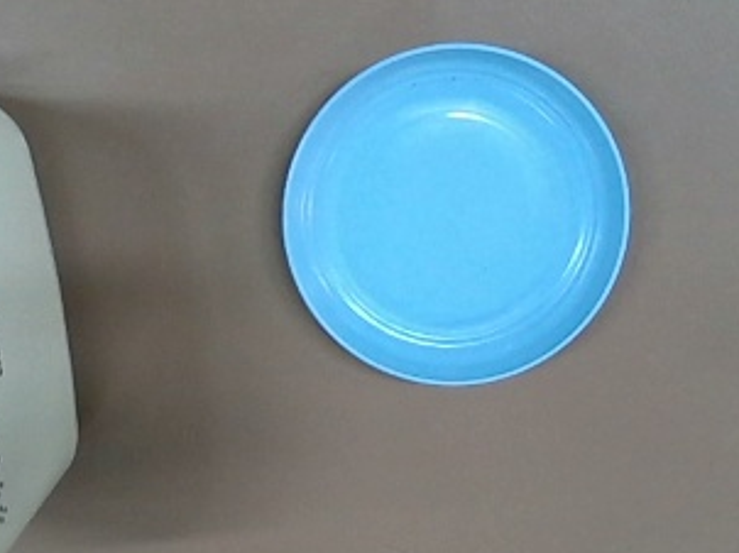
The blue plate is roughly 20 cm across.
